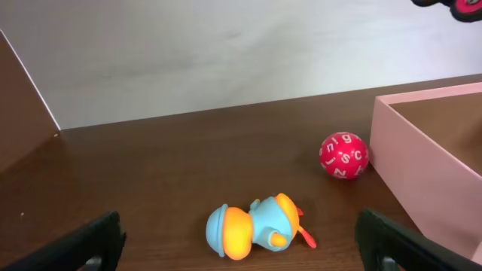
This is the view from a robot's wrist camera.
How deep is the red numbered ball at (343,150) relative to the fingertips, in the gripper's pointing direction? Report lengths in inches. Around 8 inches forward.
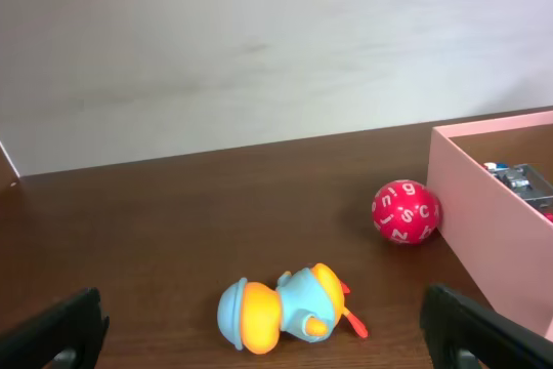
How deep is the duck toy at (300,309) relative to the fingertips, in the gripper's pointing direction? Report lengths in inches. Around 4 inches forward.
